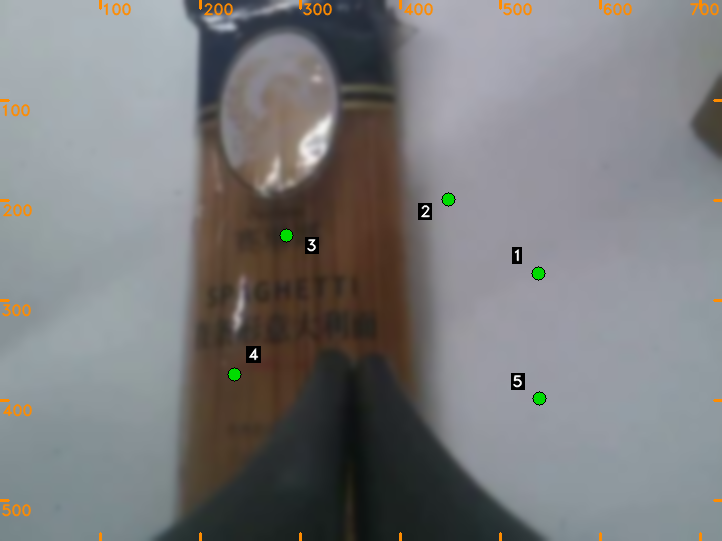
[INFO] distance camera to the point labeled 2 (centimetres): 25.1
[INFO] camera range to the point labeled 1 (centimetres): 23.5
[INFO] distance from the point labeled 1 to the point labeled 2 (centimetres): 4.6
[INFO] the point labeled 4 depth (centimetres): 22.8
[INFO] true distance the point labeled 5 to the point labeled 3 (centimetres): 10.8
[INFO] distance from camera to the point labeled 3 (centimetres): 23.4
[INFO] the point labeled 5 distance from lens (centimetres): 22.5
